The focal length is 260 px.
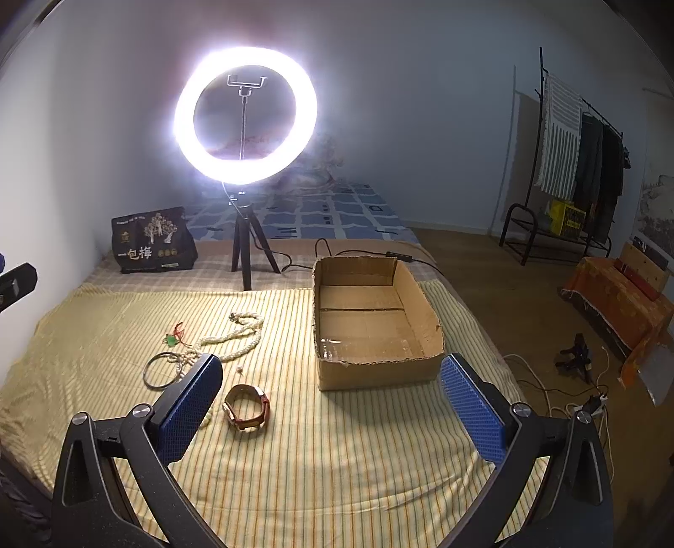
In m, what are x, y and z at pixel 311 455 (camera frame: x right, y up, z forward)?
(-0.022, -0.193, 0.239)

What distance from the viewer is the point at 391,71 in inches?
50.88

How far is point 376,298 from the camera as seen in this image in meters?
0.491

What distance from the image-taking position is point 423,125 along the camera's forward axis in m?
1.499

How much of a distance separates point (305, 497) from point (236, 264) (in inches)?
19.68

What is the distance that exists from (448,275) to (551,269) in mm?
1040

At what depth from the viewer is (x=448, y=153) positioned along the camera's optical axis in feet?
5.253

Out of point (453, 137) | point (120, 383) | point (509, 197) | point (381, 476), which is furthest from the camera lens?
point (509, 197)

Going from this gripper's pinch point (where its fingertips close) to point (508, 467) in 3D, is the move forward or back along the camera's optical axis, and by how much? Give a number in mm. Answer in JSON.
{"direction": "back", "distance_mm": 89}

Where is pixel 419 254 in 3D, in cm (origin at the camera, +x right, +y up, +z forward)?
(25.1, 7.3, 70.4)

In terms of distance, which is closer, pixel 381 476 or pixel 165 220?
pixel 381 476

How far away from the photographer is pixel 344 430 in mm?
271

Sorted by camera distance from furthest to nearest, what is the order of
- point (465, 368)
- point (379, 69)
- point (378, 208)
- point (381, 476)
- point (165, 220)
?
point (379, 69) → point (378, 208) → point (165, 220) → point (381, 476) → point (465, 368)

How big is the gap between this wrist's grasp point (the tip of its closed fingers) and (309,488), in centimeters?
19.6

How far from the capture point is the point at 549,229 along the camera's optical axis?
1437 millimetres

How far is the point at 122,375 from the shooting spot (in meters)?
0.286

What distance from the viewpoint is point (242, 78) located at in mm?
325

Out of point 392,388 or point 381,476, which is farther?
point 392,388

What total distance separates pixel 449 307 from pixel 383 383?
0.244 meters

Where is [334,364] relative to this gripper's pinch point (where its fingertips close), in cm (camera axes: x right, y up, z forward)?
(0.3, -6.0, 15.7)

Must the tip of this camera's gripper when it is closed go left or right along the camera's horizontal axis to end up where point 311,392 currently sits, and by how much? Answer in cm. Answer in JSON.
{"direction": "left", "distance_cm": 2.6}

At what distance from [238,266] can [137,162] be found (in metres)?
0.646

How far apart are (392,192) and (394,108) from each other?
0.616 m

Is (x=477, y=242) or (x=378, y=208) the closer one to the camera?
(x=378, y=208)

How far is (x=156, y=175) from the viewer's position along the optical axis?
32.94 inches

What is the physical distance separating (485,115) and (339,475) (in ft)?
7.252

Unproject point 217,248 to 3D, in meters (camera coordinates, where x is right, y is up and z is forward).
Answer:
(-0.316, 0.088, 0.669)
